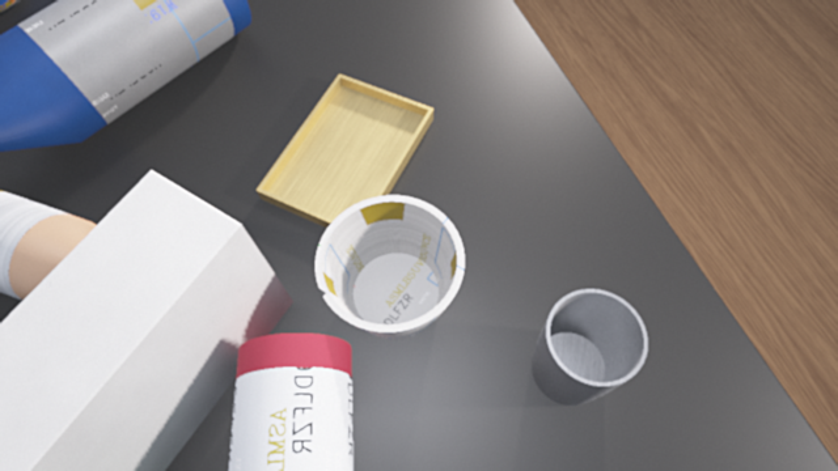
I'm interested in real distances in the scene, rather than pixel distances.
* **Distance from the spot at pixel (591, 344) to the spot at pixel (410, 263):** 10.3 cm
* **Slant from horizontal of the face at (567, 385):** 89°
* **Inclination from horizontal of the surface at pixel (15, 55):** 13°
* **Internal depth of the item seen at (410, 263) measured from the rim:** 4.2 cm
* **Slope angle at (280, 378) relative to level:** 0°
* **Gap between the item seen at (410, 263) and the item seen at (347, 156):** 1.3 cm
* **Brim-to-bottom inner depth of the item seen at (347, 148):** 0.8 cm
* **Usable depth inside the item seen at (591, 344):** 5.3 cm
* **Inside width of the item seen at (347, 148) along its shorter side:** 6.4 cm
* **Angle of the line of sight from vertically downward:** 27°
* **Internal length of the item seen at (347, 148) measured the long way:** 9.4 cm
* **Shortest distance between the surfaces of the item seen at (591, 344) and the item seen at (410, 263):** 4.1 cm
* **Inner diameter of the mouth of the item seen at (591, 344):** 3.9 cm
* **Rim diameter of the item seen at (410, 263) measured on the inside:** 6.3 cm
